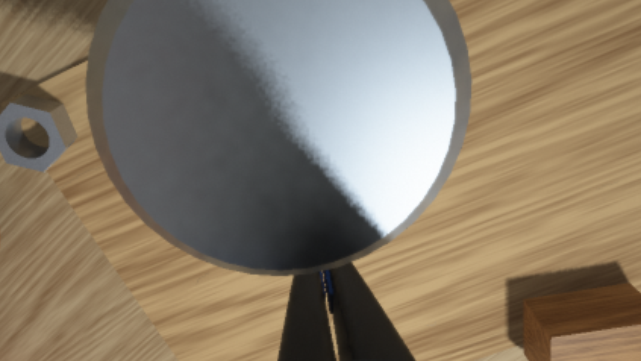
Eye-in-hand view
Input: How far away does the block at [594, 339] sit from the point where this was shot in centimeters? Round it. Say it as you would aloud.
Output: Twenty-three centimetres.
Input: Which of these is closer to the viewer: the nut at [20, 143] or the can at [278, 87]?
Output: The can.
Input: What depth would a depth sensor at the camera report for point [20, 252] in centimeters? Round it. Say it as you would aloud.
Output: Twenty-three centimetres.
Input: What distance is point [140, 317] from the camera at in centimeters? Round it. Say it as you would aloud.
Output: Twenty-five centimetres.
